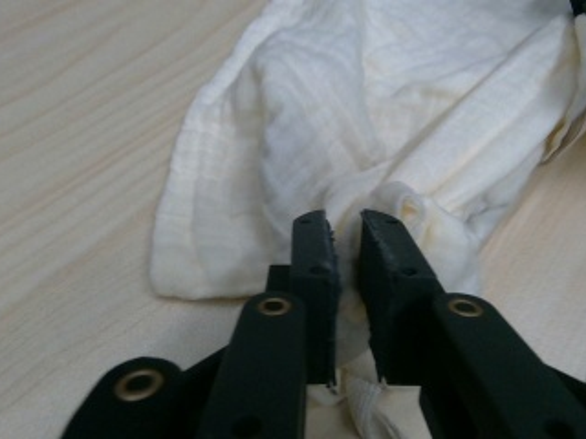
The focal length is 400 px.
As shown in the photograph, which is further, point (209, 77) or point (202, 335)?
point (209, 77)

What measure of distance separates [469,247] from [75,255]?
0.400ft

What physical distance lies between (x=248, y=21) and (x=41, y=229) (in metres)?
0.129

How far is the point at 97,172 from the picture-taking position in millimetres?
148

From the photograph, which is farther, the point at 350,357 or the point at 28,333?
the point at 28,333

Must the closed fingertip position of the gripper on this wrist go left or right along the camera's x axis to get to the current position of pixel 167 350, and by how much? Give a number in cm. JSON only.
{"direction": "left", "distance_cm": 5.1}

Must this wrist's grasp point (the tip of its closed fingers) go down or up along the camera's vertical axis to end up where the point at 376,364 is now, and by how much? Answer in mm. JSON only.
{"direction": "down", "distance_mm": 23}

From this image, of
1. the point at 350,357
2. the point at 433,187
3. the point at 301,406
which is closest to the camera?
the point at 301,406

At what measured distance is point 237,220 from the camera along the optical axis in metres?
0.138

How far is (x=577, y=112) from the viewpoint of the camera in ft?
0.458

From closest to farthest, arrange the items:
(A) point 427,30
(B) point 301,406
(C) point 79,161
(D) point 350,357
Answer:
(B) point 301,406 → (D) point 350,357 → (C) point 79,161 → (A) point 427,30

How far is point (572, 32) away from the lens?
159mm

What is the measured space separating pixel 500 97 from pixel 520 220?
0.149 ft

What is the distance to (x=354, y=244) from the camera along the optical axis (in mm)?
103

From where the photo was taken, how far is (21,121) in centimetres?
15.8

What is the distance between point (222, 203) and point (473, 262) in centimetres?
8.4

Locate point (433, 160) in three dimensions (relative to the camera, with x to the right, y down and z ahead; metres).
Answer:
(0.044, -0.019, 0.124)

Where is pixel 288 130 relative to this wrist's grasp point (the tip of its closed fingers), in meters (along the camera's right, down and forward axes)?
(-0.016, -0.036, 0.016)

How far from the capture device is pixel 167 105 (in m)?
0.164

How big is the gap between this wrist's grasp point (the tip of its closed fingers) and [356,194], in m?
0.015

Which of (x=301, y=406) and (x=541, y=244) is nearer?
(x=301, y=406)

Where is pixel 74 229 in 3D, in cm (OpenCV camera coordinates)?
(-7.4, 0.3, 13.7)

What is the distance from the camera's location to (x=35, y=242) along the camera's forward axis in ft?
0.440

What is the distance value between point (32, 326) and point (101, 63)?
11.3cm

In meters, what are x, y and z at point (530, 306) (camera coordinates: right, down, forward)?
(0.078, 0.029, 0.127)

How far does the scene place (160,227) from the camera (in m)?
0.137
